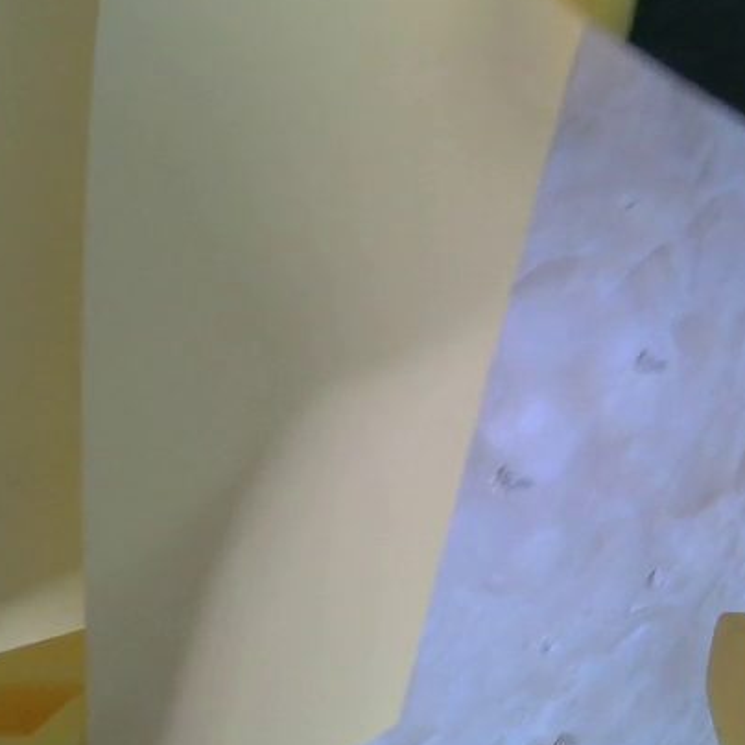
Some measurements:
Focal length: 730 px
Hand frame: the paper located at (x=327, y=104)'s up/down offset from the tool axis?
0.060 meters up in the wrist view.
If the end effector travels 0.1 meters straight along where it's pointed, does it stop short of the paper located at (x=327, y=104)? True or false?
False.
Must the end effector translate rightward to align with the paper located at (x=327, y=104)? True or false?
False.
